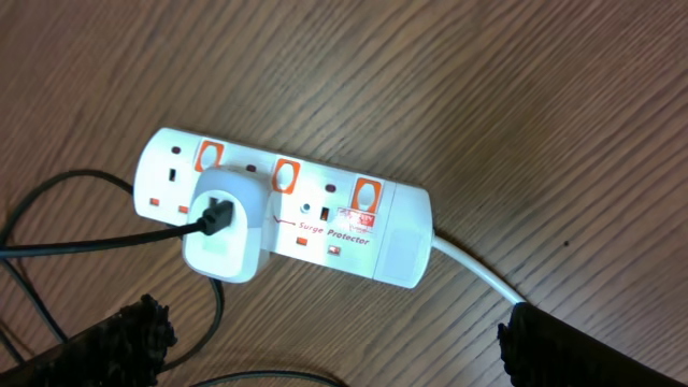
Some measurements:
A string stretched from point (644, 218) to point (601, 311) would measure 0.068 m.
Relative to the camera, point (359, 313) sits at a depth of 0.263 m.
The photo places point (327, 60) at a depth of 0.237 m.
